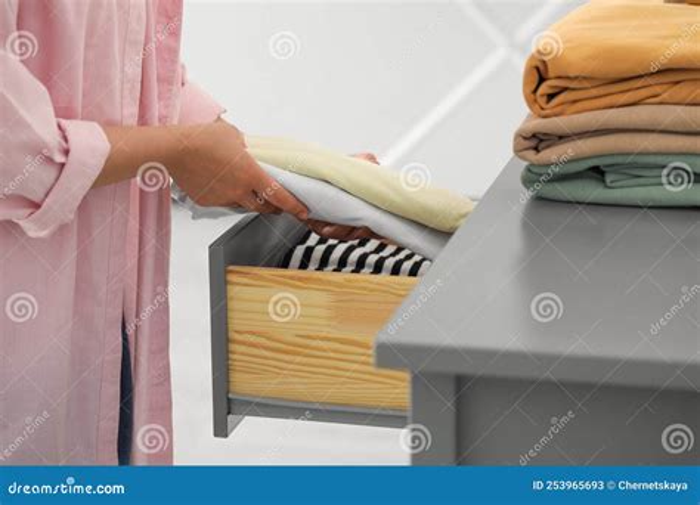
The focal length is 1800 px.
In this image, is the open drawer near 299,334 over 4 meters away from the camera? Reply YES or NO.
NO.
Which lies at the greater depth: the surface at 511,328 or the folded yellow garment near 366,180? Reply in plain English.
The folded yellow garment near 366,180 lies farther out.
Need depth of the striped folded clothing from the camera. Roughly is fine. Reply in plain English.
I'd estimate 2.0 meters.
